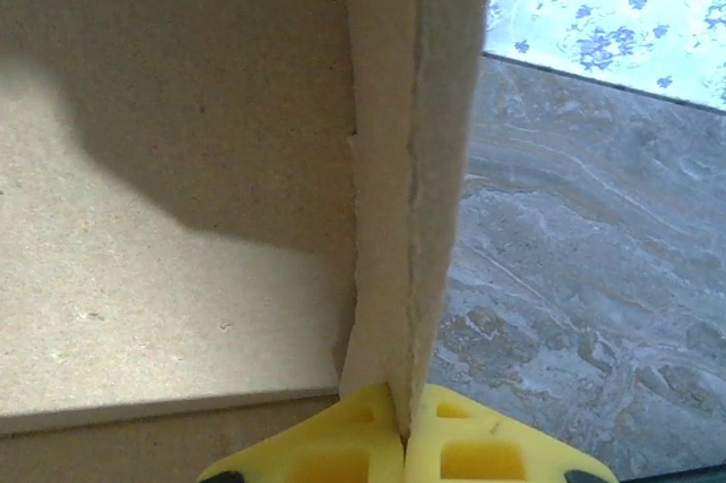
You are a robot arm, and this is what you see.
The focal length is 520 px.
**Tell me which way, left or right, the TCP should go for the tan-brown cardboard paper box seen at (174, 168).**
left

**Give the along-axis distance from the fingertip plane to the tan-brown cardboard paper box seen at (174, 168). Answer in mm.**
35

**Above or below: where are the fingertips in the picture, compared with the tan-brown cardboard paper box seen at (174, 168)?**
below

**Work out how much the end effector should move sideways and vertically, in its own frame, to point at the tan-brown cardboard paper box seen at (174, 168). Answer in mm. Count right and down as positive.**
-48, -35

